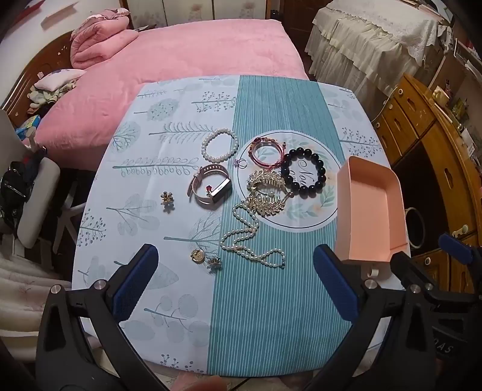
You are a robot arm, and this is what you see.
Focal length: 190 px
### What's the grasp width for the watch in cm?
Around 6.1 cm.

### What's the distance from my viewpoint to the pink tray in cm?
Around 26.4 cm.

